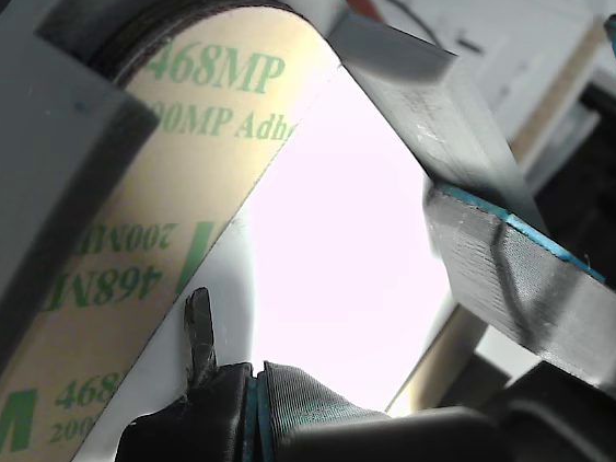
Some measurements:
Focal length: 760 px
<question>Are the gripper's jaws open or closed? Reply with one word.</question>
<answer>Closed</answer>
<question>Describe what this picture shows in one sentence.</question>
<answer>A close-up view from a gripper shows a bright white surface beside a tan strip printed with green 468MP lettering, with grey bars around it and dark gripper parts at the bottom.</answer>
<question>Judging from the image, how far is the spot at x=567, y=199 from the spot at x=521, y=257? I need it in m. Just the number.</question>
<answer>2.093</answer>
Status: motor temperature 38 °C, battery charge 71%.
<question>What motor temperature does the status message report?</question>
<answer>38 °C</answer>
<question>Give me the direct distance from the white panel at x=335, y=257 to the spot at x=592, y=128. I need it in m. Just the number.</question>
<answer>2.195</answer>
<question>I want the depth gap: how far behind the spot at x=521, y=257 is the spot at x=567, y=54? I need it in m. Just the number.</question>
<answer>1.721</answer>
<question>If you measured from the camera, would the white panel at x=335, y=257 or the spot at x=271, y=35 be closer?</question>
<answer>spot at x=271, y=35</answer>
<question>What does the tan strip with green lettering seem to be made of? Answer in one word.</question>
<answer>Paper</answer>
